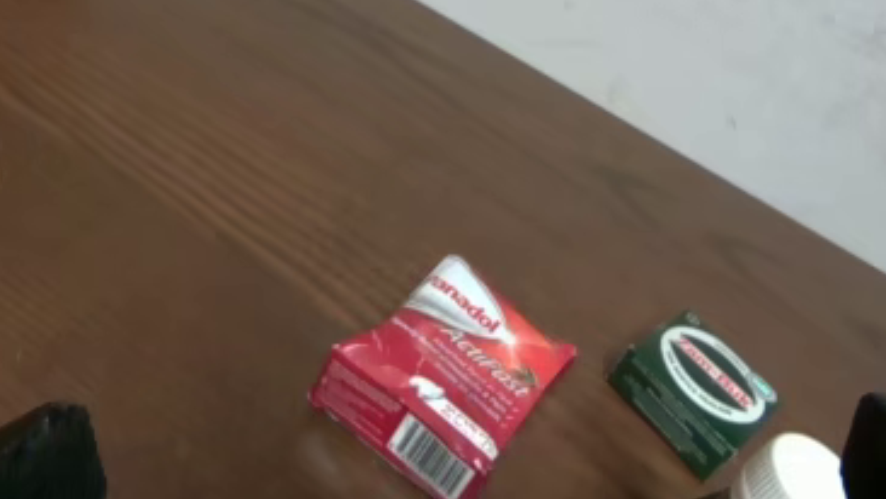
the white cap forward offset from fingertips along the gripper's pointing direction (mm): 73
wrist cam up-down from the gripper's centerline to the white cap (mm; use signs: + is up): -94
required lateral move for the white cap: right
